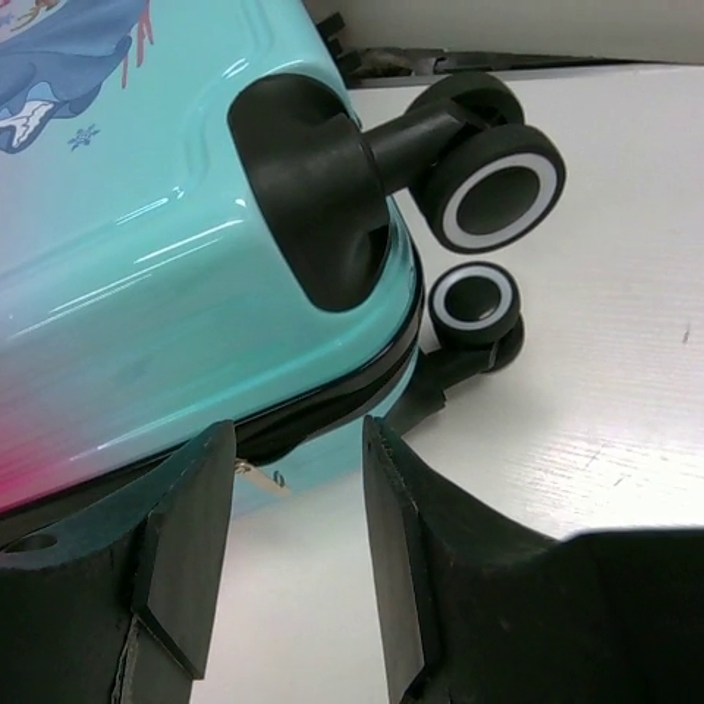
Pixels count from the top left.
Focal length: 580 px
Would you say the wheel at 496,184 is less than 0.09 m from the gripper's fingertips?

no

